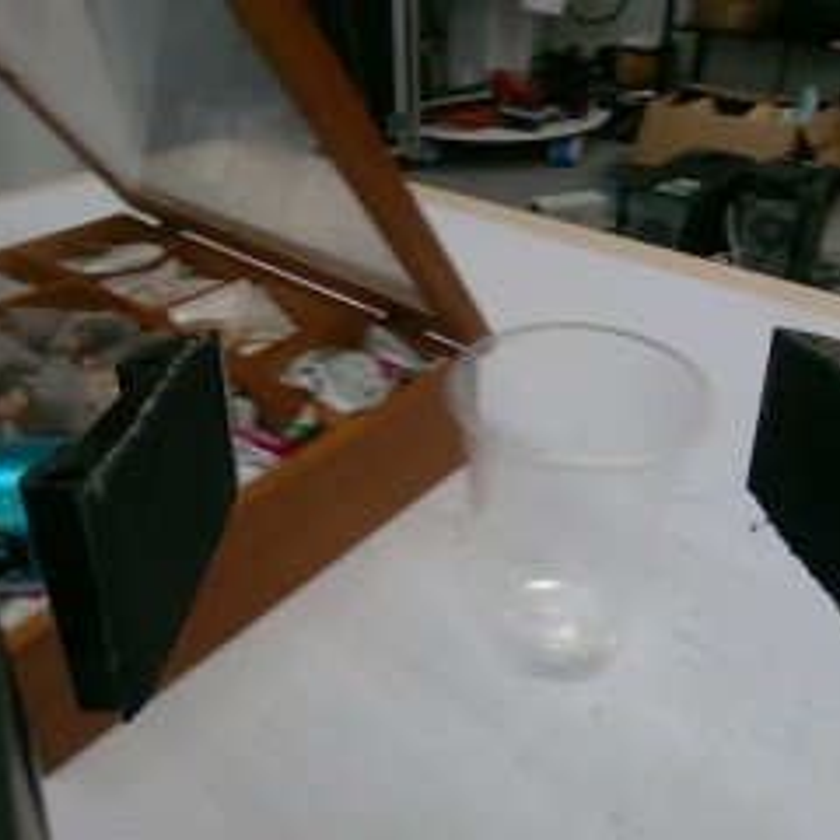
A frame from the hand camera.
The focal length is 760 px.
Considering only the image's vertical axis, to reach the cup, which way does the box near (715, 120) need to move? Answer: down
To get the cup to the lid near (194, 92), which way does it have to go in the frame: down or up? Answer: up
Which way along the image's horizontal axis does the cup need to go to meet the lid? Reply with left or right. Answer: left
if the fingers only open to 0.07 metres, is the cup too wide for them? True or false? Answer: False.
